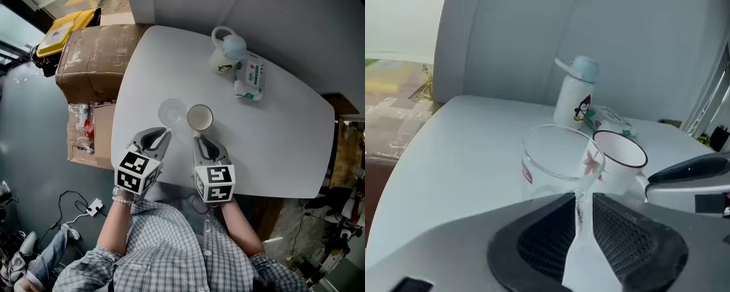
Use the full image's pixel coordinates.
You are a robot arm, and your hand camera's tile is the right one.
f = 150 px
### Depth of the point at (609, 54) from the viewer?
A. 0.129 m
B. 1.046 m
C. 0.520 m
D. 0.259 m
C

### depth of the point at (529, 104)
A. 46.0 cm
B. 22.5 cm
A

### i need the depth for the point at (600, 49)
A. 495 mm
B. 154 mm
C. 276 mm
A

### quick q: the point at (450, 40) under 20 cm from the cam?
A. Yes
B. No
B

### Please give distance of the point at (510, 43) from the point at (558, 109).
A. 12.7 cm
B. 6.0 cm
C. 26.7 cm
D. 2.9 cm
C

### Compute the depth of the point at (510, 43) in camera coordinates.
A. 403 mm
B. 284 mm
A

